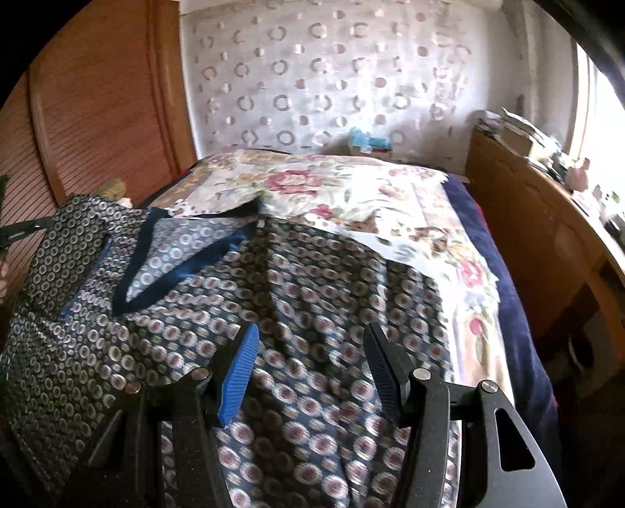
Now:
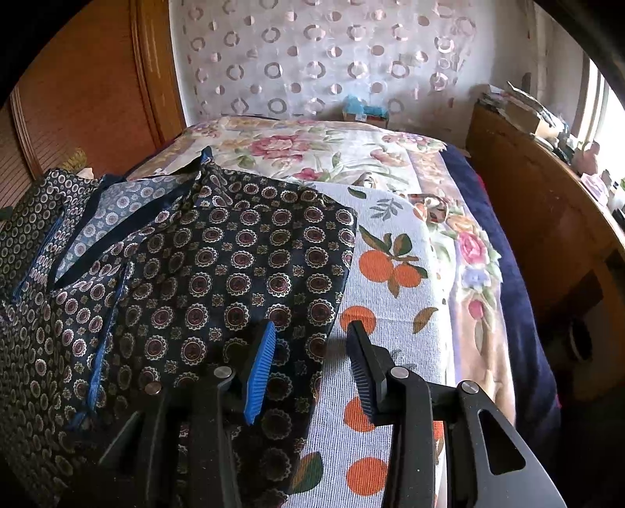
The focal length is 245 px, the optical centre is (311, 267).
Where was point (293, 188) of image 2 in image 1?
[338, 238]
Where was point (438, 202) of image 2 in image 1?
[441, 234]
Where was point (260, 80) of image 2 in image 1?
[269, 112]
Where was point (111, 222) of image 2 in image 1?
[176, 256]
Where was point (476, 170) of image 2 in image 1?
[475, 198]
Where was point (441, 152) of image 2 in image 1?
[443, 184]
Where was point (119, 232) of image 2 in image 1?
[190, 266]
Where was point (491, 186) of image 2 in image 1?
[490, 211]
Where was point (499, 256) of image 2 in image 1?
[496, 279]
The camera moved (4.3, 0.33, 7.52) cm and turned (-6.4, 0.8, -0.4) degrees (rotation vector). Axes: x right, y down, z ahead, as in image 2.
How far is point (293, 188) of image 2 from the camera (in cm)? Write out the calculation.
Match in image 1: (338, 238)
Lens distortion: small
With the camera's turn undone = (338, 238) rotated by (6.4, -0.8, 0.4) degrees = (335, 210)
Disparity in x = 335 - 293 = 42 px
Pixels from centre = 335 - 311 = 24 px
Depth = (focal length · move right - pixels from centre · move ahead) / disparity = (245 · 4.3 - 24 · 7.52) / 42 = (1053.5 - 180.48) / 42 = 873.02 / 42 = 20.8 cm
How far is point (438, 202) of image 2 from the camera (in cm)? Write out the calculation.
Match in image 1: (441, 234)
Lens distortion: too large to triangulate
Estimated depth ≈ 55.0 cm
